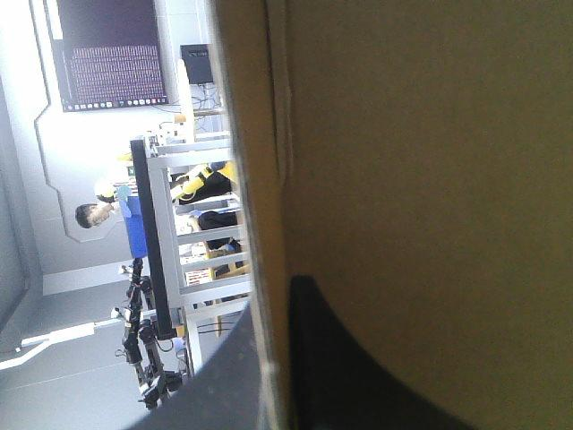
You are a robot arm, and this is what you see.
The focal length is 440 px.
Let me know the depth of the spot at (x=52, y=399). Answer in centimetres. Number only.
291.0
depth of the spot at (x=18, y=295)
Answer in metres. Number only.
3.784
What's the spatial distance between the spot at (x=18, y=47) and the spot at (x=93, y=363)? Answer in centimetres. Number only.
259.4
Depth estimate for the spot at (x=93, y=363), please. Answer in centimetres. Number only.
319.4
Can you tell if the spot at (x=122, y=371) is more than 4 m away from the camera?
No
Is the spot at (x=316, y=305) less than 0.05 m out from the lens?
No
